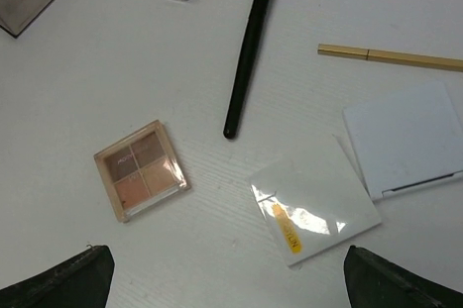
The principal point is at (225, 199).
<question>Where in 3D space is the square palette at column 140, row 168, relative to the camera? Use the camera axes x right, y down, z forward and give the answer in mm.</question>
<answer>(-73, -26, 335)</answer>
